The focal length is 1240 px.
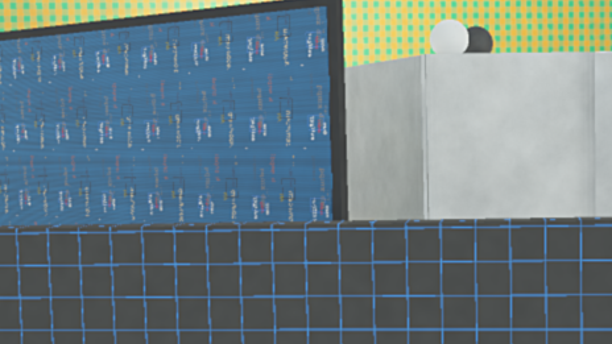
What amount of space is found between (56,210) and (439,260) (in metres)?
0.603

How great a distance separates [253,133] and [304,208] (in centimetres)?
7.7

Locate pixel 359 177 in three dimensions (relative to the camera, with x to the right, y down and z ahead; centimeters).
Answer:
(6.1, 0.6, 141.0)

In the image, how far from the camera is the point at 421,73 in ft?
3.957

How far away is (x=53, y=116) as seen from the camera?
114.1 cm

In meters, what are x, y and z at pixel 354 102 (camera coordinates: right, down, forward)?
(0.055, -0.080, 1.419)

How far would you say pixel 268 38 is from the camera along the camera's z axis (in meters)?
0.958

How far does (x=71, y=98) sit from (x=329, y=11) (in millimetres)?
311

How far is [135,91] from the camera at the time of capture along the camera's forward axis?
106.4 centimetres

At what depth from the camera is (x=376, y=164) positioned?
1.349 m

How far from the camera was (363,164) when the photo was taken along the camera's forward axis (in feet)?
4.574

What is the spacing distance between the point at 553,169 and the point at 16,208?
529 mm

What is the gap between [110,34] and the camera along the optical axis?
1082 millimetres

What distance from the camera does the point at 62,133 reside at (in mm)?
1134

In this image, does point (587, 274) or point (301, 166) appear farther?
point (301, 166)
